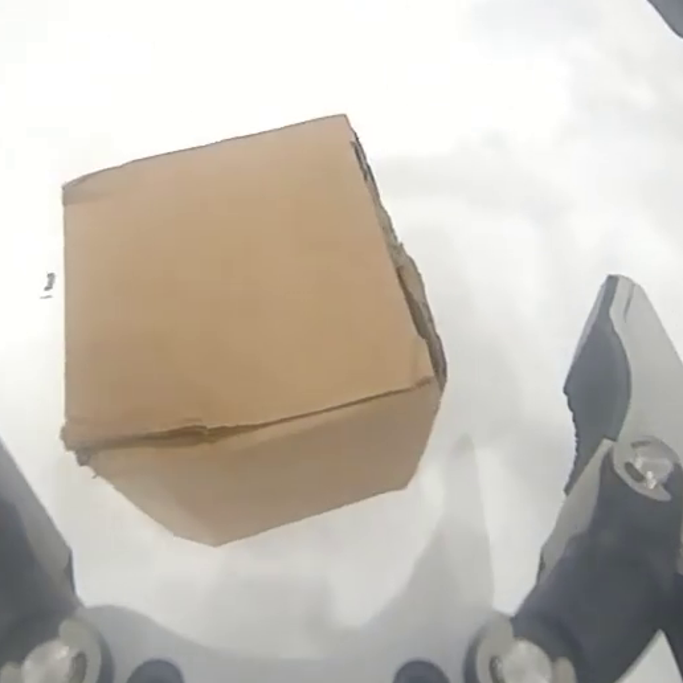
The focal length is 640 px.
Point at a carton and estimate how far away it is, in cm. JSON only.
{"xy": [248, 328], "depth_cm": 14.2}
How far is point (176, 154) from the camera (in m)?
0.174
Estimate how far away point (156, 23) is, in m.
0.336
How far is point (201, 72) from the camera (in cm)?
31.2
